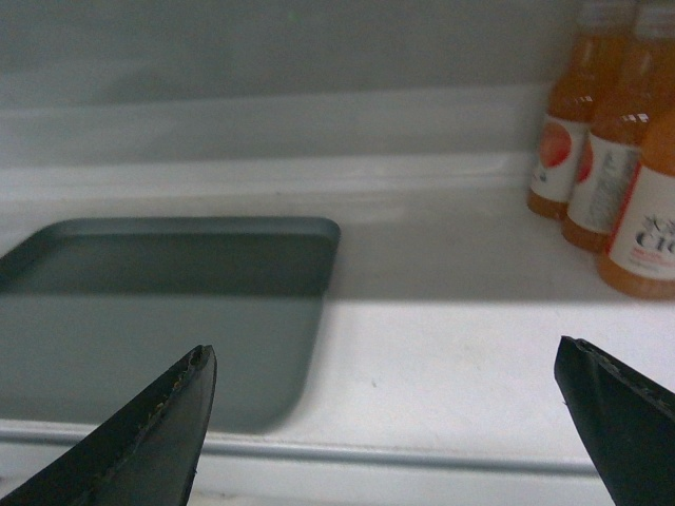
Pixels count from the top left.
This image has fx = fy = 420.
[request] the camera and the surface at (x=181, y=488) more than 2 in apart?
[reply] Yep
[request] How far are the surface at (x=181, y=488) and the surface at (x=516, y=346) from each other, in inches?
[reply] 11.1
[request] Taking the surface at (x=127, y=484) as the closer one, how much farther is the surface at (x=602, y=276), in inches?
[reply] 12.1
[request] Kindly provide the distance between the shelf at (x=443, y=315) and the surface at (x=540, y=291). I need it in inches.
[reply] 3.6
[request] How much farther from the camera is the surface at (x=430, y=229) than the surface at (x=540, y=291), in inches?
[reply] 3.7
